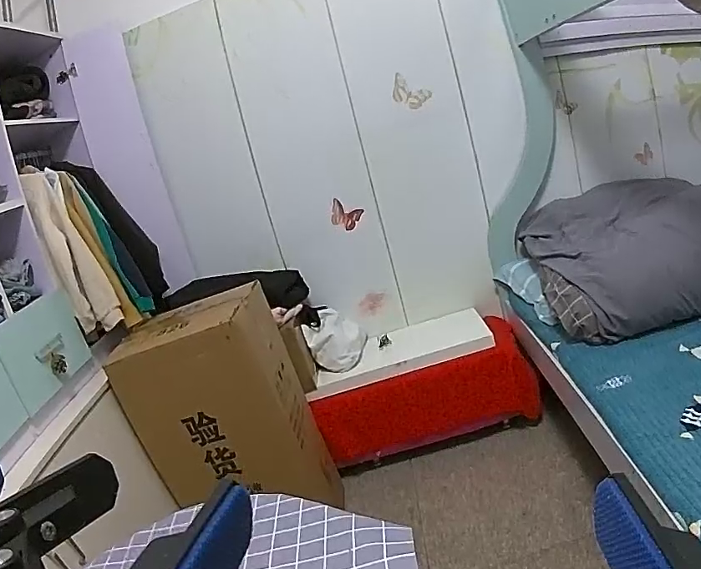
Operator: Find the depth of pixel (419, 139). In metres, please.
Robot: 1.811
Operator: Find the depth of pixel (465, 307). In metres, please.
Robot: 1.982
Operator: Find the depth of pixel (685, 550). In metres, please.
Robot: 0.071
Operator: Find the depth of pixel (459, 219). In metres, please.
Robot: 1.891
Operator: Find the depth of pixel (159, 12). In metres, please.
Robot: 1.683
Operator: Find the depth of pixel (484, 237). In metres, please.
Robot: 1.904
